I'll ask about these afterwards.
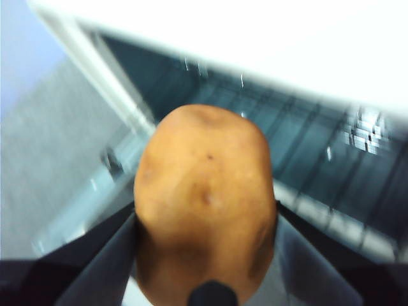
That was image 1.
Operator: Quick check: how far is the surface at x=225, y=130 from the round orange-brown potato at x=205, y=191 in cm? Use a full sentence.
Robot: The segment joining the surface at x=225, y=130 and the round orange-brown potato at x=205, y=191 has a length of 3 centimeters.
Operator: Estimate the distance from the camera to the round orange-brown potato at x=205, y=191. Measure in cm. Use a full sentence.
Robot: In this image, the depth of the round orange-brown potato at x=205, y=191 is roughly 10 centimeters.
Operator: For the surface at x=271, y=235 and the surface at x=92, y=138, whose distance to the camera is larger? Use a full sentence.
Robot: Of the pair the surface at x=271, y=235 and the surface at x=92, y=138, the one farther out is the surface at x=92, y=138.
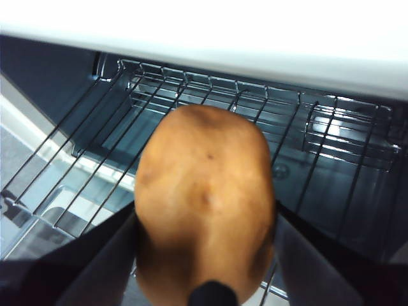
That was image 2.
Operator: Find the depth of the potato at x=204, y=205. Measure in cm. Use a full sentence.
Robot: The photo places the potato at x=204, y=205 at a depth of 10 centimeters.
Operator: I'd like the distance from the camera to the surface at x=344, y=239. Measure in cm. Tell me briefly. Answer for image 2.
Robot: The surface at x=344, y=239 sits 22 centimeters from the camera.
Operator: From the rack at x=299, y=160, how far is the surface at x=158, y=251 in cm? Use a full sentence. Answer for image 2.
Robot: distance from the rack at x=299, y=160 to the surface at x=158, y=251 is roughly 20 centimeters
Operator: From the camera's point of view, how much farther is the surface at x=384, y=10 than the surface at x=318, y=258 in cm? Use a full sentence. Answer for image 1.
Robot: The surface at x=384, y=10 sits deeper in the scene than the surface at x=318, y=258, by 2 centimeters.
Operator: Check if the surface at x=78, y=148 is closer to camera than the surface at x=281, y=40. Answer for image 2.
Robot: No.
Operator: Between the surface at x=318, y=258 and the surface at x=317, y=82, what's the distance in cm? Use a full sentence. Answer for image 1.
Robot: Measured point to point, the surface at x=318, y=258 and the surface at x=317, y=82 are 6 centimeters apart.
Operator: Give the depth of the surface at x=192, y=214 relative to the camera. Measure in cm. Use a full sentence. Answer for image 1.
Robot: The range from the camera to the surface at x=192, y=214 is 10 centimeters.
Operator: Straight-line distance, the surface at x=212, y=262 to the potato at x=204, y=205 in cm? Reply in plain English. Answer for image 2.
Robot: Straight-line distance, the surface at x=212, y=262 to the potato at x=204, y=205: 2 centimeters.
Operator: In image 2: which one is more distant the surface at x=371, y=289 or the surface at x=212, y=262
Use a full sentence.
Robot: Ranking the surface at x=371, y=289 and the surface at x=212, y=262 by depth, the farther comes out as the surface at x=212, y=262.
